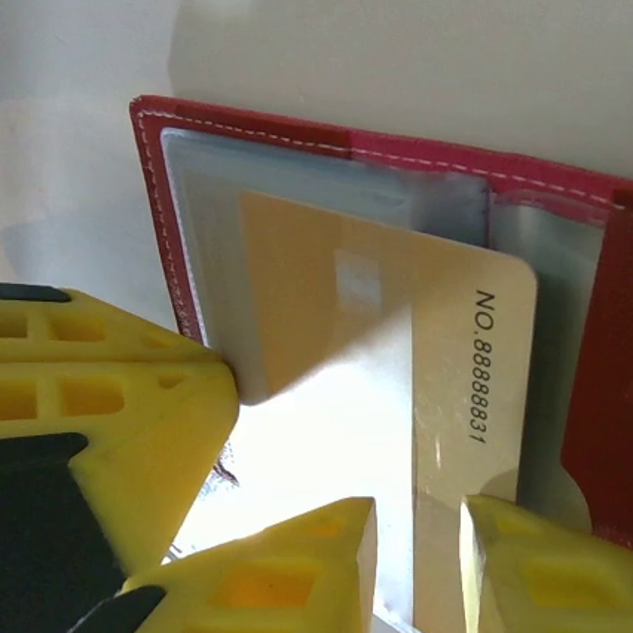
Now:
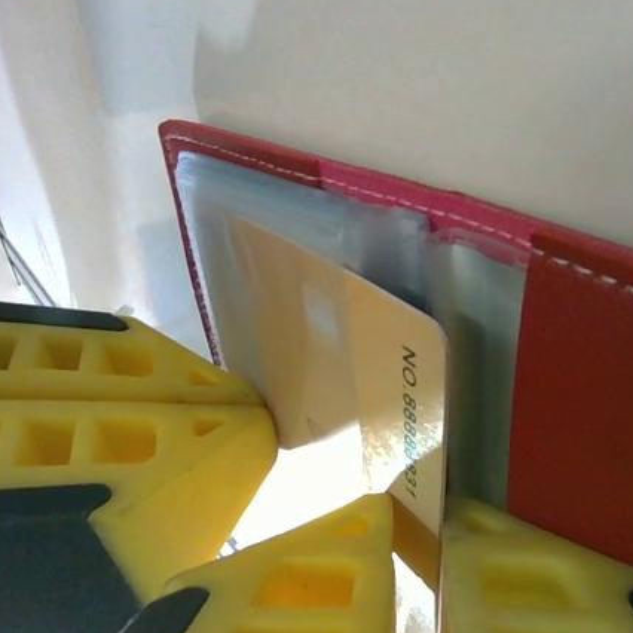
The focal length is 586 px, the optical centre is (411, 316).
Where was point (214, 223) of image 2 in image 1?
[212, 201]
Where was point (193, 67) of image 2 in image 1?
[168, 37]
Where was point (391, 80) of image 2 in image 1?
[442, 49]
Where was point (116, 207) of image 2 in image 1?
[29, 198]
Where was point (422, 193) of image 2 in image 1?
[481, 157]
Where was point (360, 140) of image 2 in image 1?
[396, 109]
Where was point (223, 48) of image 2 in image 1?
[215, 16]
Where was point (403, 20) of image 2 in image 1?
out of view
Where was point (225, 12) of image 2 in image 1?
out of view
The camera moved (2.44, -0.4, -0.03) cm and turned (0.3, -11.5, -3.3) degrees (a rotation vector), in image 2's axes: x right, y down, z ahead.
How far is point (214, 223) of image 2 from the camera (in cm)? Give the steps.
In image 1: (212, 201)
Lens distortion: small
Corrected for the turn = (212, 201) rotated by (-0.3, 11.5, 3.3) degrees = (343, 202)
Shift in x = 343 - 214 = 129 px
Pixels from centre = 343 - 411 = -68 px
Depth = (focal length · move right - pixels from centre · move ahead) / shift = (586 · 2.44 - (-68) · (-0.03)) / 129 = (1429.84 - 2.04) / 129 = 1427.8 / 129 = 11.1 cm
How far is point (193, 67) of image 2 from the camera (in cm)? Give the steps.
In image 1: (168, 37)
Lens distortion: small
Corrected for the turn = (168, 37) rotated by (-0.3, 11.5, 3.3) degrees = (312, 47)
Shift in x = 312 - 193 = 119 px
Pixels from centre = 312 - 411 = -99 px
Depth = (focal length · move right - pixels from centre · move ahead) / shift = (586 · 2.44 - (-99) · (-0.03)) / 119 = (1429.84 - 2.97) / 119 = 1426.87 / 119 = 12.0 cm
